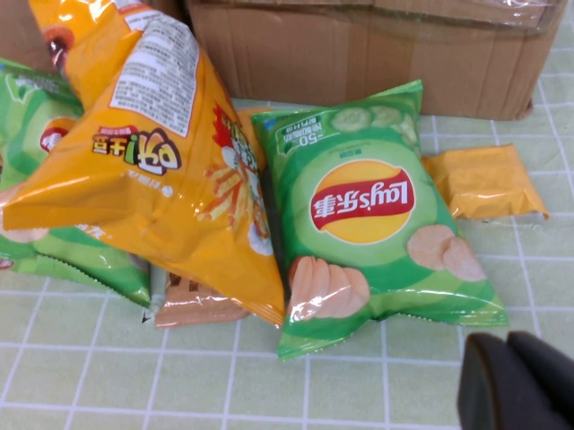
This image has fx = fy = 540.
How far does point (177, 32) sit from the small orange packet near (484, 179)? approximately 0.232 m
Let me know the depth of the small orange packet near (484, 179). approximately 0.391 m
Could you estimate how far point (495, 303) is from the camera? approximately 0.327 m
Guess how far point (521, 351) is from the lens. approximately 0.104 m
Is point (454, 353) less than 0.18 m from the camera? no
